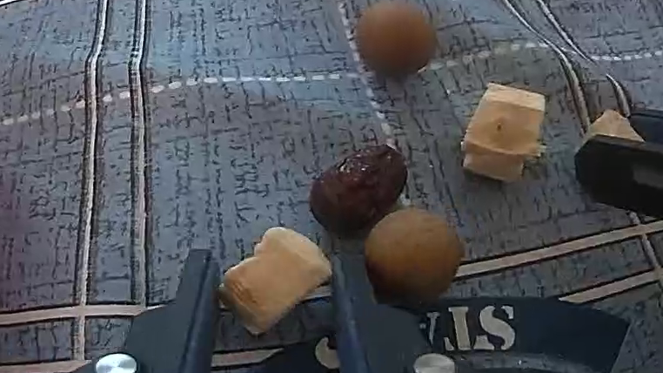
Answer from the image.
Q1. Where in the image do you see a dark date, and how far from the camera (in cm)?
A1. (357, 187), 12.6 centimetres

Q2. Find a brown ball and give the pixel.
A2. (413, 253)

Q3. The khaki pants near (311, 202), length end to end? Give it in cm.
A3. I can't see the khaki pants here.

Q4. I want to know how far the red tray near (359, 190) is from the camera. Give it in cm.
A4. This image doesn't seem to have a red tray in it.

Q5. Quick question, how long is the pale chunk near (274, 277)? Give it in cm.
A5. 2.3 centimetres.

